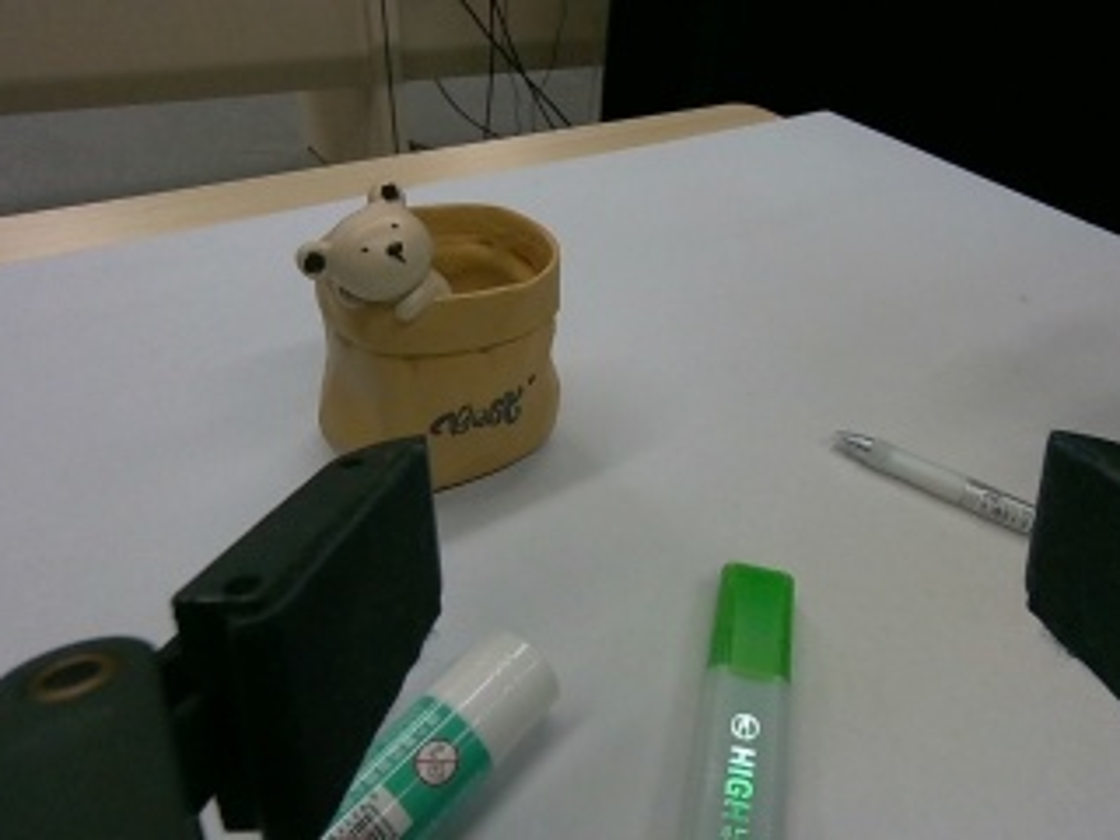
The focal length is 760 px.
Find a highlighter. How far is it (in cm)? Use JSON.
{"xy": [743, 691], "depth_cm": 20.9}
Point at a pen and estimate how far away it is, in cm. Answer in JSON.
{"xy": [894, 463], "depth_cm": 30.3}
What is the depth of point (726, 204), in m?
0.50
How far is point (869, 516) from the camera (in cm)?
28.8
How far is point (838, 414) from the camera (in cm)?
33.6
